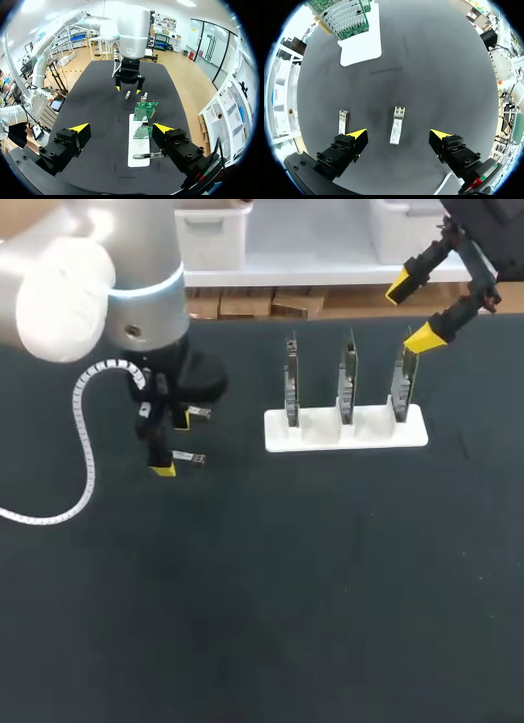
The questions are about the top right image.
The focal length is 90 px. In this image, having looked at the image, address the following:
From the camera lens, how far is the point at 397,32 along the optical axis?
13.3 cm

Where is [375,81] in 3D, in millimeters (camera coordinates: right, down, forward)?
(-35, -28, 129)

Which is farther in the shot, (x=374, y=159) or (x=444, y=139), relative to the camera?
(x=374, y=159)

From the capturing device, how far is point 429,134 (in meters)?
0.128

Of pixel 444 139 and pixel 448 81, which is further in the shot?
pixel 448 81

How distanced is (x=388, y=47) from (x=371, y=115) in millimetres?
119

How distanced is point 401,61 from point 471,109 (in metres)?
0.169

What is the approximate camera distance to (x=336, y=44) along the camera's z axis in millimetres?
129

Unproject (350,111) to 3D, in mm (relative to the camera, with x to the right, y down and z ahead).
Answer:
(-80, 20, 126)

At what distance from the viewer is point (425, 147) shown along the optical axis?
127 mm

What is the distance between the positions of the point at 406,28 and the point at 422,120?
0.184m

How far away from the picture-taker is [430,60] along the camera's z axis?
0.434 feet

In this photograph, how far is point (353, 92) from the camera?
0.419 ft

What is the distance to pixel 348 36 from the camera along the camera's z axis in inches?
3.57

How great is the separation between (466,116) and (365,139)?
184mm

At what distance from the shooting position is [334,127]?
12.4 centimetres

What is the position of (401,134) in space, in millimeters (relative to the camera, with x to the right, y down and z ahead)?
(5, 56, 127)

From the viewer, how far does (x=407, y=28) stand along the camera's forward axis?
13.4cm

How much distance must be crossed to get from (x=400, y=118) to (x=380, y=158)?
8.5 centimetres

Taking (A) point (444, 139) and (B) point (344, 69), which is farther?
(B) point (344, 69)

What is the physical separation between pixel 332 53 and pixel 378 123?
182mm
